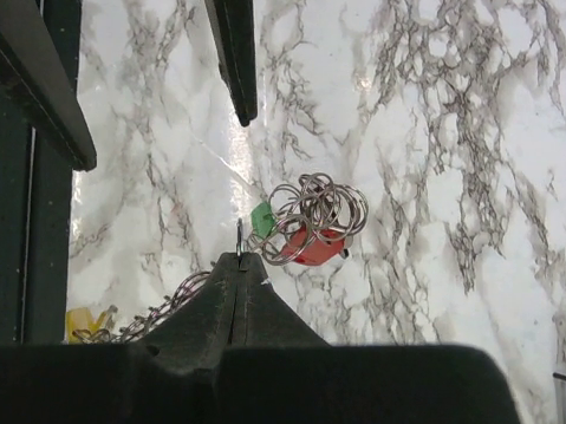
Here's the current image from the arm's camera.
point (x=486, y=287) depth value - 47.4 centimeters
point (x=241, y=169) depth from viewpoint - 43.2 centimeters
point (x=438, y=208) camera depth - 47.1 centimeters
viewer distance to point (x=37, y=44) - 11.0 centimeters
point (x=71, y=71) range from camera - 41.0 centimeters
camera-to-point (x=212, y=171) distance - 42.6 centimeters
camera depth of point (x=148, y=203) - 41.1 centimeters
